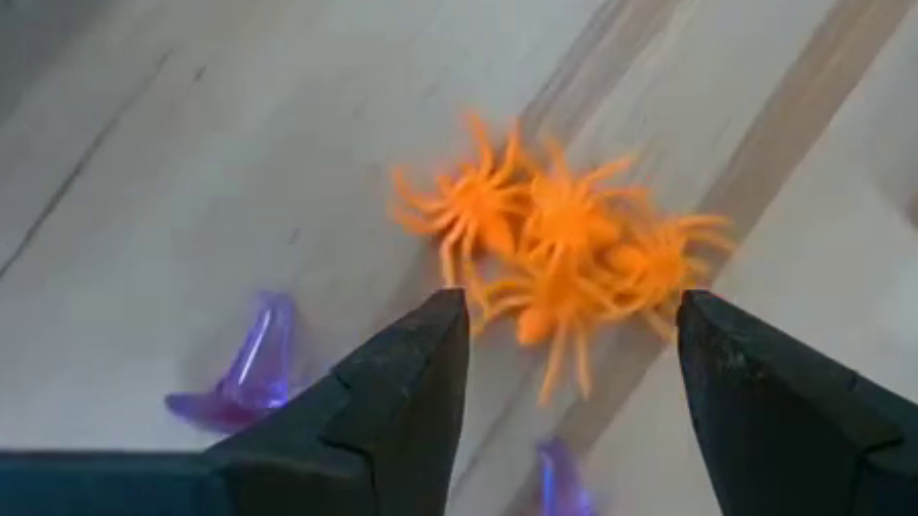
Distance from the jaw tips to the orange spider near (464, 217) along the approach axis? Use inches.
0.5

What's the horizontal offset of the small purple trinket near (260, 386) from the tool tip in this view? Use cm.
left by 5.4

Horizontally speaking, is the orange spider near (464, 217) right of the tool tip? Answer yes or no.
no

